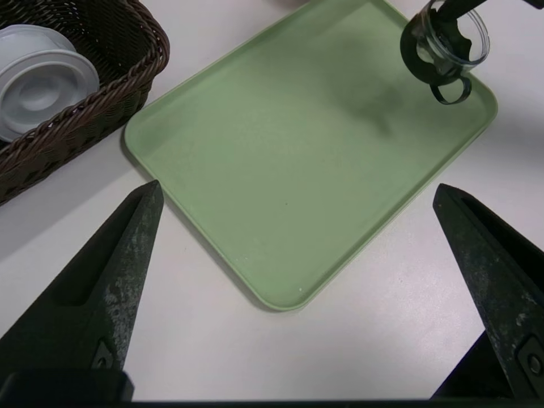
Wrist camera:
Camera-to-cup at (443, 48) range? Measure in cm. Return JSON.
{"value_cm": 32.5}
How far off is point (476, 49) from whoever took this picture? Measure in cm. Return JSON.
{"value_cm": 33.9}
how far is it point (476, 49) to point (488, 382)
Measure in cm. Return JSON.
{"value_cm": 31.6}
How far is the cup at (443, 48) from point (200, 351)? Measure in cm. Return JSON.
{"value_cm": 35.1}
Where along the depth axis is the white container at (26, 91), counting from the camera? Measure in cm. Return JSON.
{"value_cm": 30.9}
